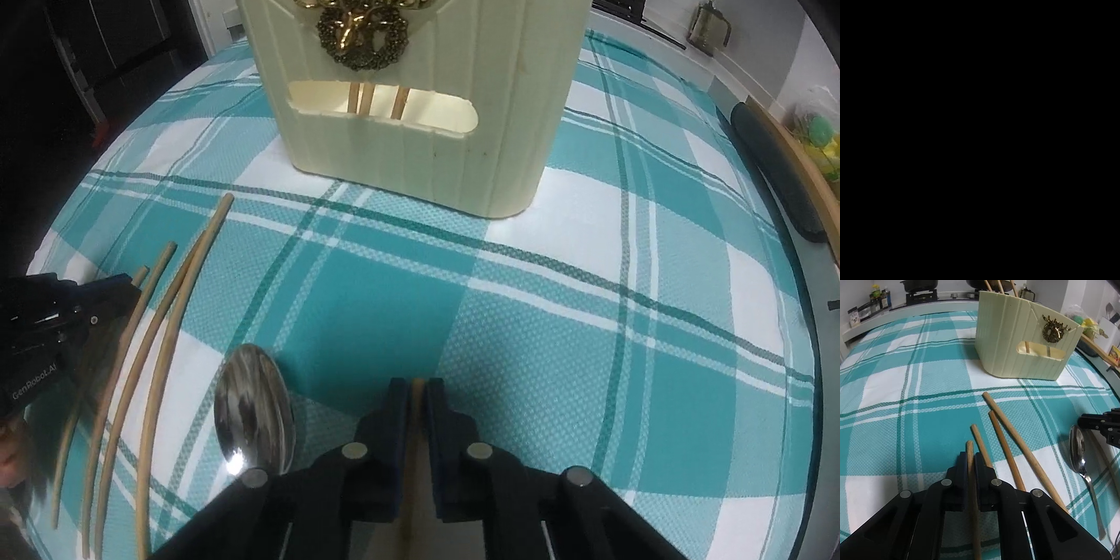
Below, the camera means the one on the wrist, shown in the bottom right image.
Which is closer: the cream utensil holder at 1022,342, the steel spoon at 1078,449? the steel spoon
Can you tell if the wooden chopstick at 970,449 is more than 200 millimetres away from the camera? no
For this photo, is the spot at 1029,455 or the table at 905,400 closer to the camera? the spot at 1029,455
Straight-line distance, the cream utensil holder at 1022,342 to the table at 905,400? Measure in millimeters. 169 millimetres
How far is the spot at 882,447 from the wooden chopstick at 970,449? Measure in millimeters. 97 millimetres
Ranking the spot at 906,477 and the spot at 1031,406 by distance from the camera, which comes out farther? the spot at 1031,406
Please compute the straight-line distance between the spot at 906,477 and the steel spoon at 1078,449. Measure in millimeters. 186 millimetres
